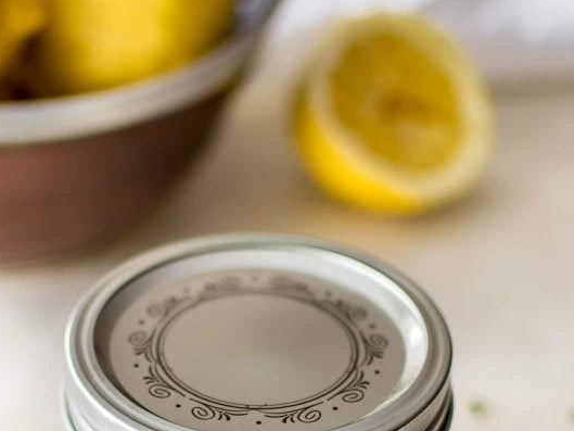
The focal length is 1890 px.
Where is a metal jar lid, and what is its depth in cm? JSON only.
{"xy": [257, 375], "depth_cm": 41.4}
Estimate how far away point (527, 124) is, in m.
0.703
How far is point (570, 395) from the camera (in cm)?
55.0
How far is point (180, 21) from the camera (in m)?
0.555
